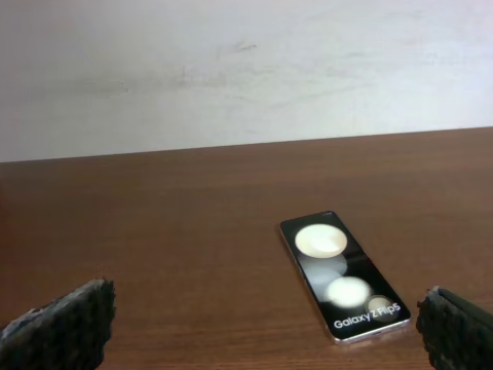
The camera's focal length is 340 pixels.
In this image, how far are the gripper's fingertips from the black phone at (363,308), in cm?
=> Approximately 21.5 cm
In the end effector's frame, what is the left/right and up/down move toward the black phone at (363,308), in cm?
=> Right 7.6 cm and down 14.6 cm
